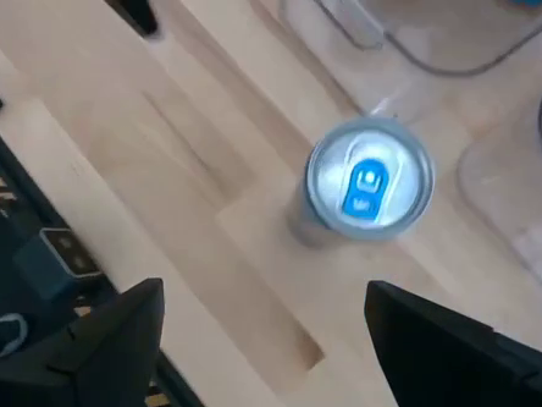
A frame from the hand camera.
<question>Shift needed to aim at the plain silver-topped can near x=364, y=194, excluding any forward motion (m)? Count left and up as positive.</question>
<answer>-0.046, +0.009</answer>
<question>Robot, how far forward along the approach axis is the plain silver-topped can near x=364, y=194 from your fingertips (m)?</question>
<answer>0.063</answer>
